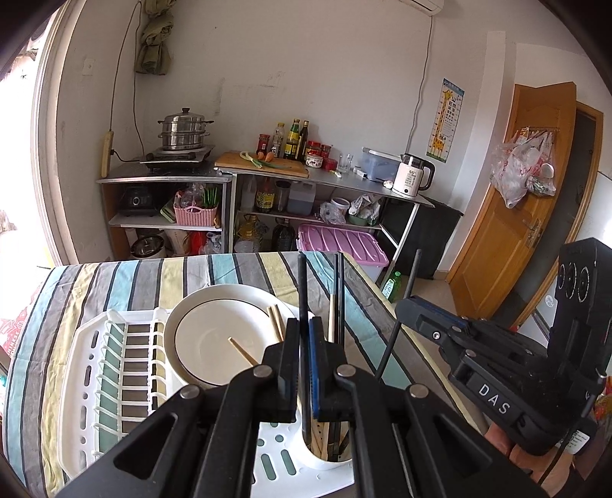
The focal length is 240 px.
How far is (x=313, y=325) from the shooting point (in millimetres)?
109

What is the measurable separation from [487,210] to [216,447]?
214.1 cm

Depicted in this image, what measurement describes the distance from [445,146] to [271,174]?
1.440 m

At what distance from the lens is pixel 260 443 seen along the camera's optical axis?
0.201 m

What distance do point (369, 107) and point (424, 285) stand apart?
4.710 ft

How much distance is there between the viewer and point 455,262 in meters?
1.816

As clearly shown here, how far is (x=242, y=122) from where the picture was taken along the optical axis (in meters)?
1.199

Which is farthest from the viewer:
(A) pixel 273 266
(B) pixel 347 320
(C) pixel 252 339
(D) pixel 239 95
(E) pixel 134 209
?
(D) pixel 239 95

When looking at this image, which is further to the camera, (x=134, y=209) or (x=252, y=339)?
(x=134, y=209)

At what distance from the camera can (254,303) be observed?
281mm

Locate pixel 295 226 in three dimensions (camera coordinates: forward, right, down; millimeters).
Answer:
(1558, -48, -241)

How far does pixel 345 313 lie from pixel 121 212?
127.8 cm

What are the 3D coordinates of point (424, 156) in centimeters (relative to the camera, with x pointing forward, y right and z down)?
(147.5, 91.8, -80.4)

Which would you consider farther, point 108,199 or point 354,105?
point 354,105

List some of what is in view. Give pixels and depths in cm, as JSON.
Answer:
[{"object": "holder", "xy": [325, 457], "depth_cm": 15.4}, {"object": "black chopstick", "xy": [302, 291], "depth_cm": 14.0}]

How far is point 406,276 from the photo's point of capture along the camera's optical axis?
6.038ft

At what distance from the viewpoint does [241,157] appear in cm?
108.7

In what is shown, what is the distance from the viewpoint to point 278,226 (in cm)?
154.5
